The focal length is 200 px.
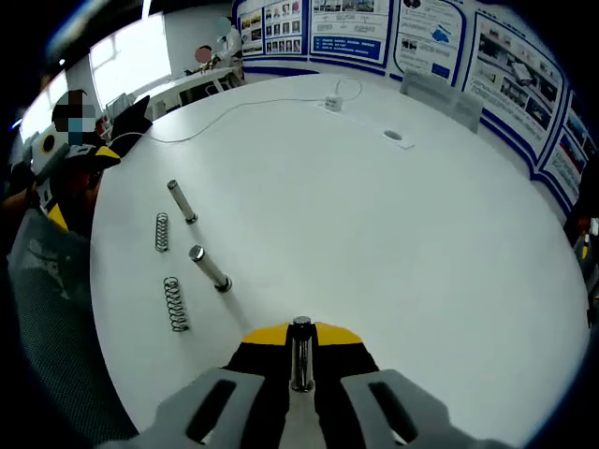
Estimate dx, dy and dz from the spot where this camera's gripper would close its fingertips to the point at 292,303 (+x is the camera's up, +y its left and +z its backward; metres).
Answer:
(0.001, 0.013, -0.032)

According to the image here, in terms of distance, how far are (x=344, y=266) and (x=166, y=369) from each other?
197 millimetres

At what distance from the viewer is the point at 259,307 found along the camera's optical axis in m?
0.15

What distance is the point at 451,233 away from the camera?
0.20 meters

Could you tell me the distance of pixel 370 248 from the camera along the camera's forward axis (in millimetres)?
191

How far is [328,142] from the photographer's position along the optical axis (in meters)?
0.31

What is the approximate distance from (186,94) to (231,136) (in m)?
2.83

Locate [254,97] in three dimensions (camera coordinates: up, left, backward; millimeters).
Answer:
(420, 155, -505)

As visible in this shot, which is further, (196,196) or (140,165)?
(140,165)

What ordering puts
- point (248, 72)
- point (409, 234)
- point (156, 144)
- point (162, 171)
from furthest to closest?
point (248, 72) > point (156, 144) > point (162, 171) > point (409, 234)

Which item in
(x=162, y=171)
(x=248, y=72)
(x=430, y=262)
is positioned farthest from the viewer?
(x=248, y=72)

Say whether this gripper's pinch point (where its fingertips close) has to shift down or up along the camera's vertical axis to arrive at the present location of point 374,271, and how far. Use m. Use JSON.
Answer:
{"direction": "up", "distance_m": 0.023}

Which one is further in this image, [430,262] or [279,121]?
[279,121]

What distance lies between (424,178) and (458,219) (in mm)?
89

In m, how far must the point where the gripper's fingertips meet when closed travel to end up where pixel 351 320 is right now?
0.04

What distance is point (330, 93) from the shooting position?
1.778 feet

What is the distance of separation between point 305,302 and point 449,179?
329 mm

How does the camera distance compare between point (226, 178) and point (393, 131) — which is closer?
point (226, 178)

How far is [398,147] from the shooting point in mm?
325

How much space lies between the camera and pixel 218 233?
0.20 metres

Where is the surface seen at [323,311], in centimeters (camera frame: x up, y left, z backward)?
(-6.7, -1.6, -15.4)

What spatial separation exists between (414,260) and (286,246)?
0.13 metres

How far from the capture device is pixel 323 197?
0.23 meters

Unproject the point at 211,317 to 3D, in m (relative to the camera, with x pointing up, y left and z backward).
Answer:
(-0.075, 0.080, -0.146)

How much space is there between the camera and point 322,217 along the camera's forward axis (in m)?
0.21

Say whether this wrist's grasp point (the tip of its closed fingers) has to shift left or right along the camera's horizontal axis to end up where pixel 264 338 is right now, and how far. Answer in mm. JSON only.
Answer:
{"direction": "left", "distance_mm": 22}

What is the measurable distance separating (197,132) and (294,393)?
1.590 ft
